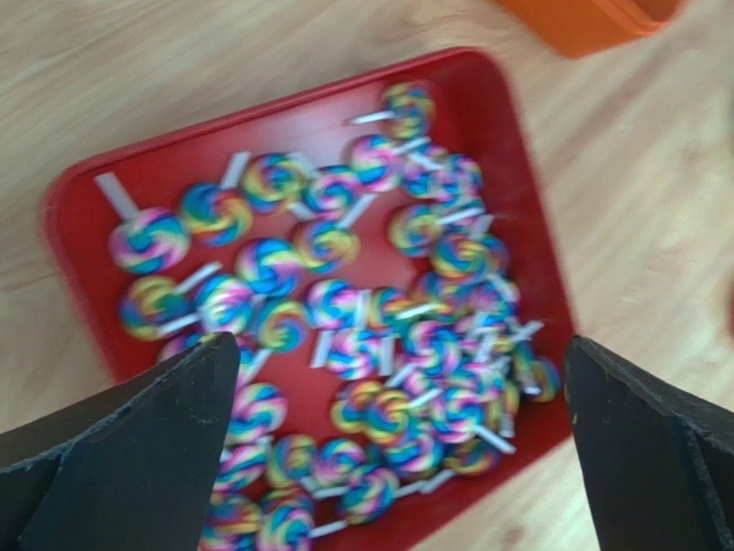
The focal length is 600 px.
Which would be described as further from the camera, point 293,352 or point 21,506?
point 293,352

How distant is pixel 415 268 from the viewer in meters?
0.294

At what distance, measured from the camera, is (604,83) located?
0.339 m

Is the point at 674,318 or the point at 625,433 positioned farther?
the point at 674,318

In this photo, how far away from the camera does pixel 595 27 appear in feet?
0.941

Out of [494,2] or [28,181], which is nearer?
[28,181]

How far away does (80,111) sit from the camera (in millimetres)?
238

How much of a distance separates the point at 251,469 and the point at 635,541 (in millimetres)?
194

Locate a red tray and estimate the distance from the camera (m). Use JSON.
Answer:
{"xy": [85, 216], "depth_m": 0.239}

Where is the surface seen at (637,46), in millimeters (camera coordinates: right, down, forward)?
(163, -138, 347)

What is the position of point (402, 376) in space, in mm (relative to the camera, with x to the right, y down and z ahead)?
(17, 48, 286)

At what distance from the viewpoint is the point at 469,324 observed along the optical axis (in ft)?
0.956

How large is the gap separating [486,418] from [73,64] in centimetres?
23.8

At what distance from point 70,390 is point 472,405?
0.583ft

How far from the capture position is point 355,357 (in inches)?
11.06

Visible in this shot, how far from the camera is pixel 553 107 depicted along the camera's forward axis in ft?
1.072

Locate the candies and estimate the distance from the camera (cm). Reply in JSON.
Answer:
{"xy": [359, 313], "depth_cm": 28.0}

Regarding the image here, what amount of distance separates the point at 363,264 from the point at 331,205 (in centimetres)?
3.3

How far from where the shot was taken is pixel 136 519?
0.314 feet
